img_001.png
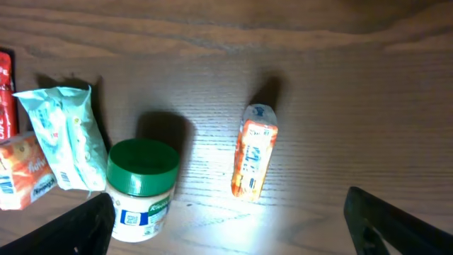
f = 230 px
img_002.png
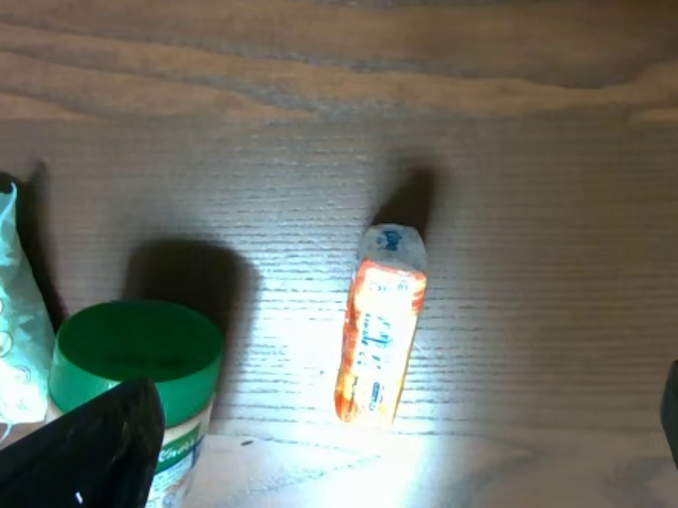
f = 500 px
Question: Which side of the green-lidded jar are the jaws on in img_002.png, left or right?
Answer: right

